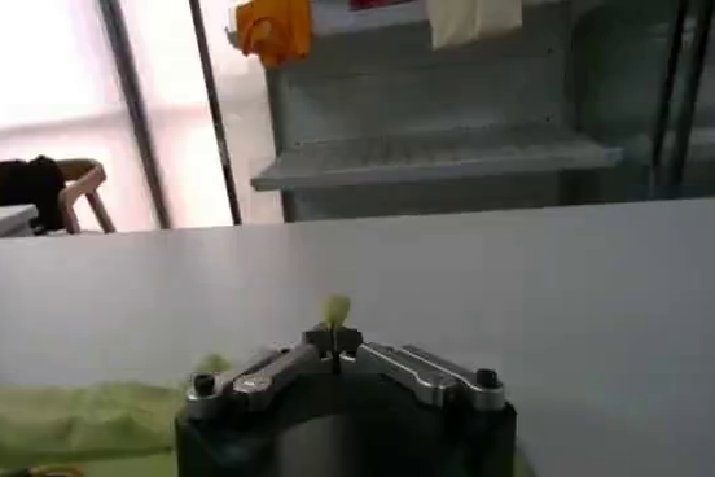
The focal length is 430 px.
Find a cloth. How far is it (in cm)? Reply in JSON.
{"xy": [273, 20], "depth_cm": 100.2}
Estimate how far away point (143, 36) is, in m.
1.711
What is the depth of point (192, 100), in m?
1.757
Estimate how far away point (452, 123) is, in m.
1.374
